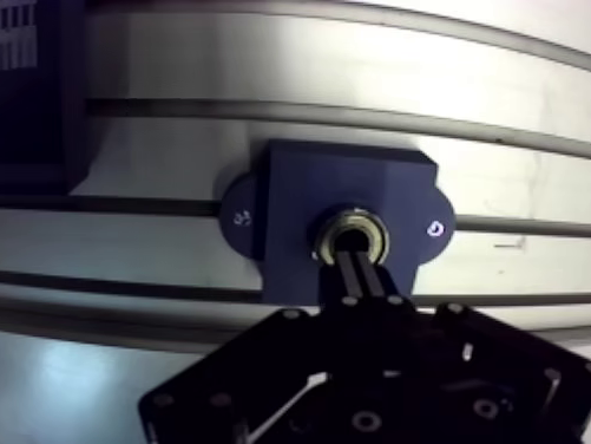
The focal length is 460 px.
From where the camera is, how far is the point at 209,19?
0.185m

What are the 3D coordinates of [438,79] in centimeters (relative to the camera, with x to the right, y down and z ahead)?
(6.9, -6.8, 20.2)

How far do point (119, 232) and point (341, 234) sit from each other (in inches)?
4.50

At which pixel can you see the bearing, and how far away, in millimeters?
(375, 222), 197 millimeters

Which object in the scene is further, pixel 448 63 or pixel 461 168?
pixel 461 168

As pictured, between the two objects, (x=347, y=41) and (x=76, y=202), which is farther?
(x=76, y=202)

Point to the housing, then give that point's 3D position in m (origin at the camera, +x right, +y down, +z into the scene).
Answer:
(299,189), at (0.002, -0.014, 0.194)

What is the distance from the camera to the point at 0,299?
236 mm

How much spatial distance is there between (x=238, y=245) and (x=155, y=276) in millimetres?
54

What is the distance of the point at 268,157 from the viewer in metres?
0.198

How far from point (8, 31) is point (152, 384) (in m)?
0.212

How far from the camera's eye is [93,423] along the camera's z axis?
26.4 cm

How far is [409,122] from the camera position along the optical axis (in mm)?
214

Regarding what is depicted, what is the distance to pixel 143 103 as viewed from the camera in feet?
0.667

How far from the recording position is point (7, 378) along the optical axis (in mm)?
245

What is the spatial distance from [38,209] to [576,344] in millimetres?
352

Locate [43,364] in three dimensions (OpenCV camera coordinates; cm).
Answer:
(-15.6, 8.9, 24.1)

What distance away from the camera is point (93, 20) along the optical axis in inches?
7.10
